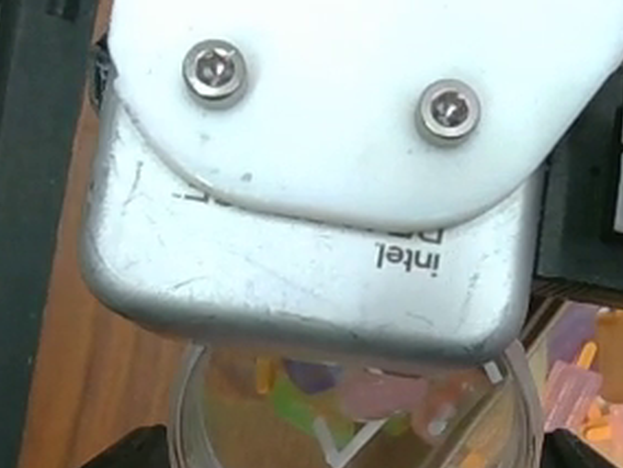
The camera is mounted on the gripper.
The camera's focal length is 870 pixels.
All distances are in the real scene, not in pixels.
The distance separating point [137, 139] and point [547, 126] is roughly 1.4 inches.
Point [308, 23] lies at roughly 3.0 inches from the camera.
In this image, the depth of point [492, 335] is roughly 2.9 inches.
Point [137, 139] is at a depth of 3.0 inches.
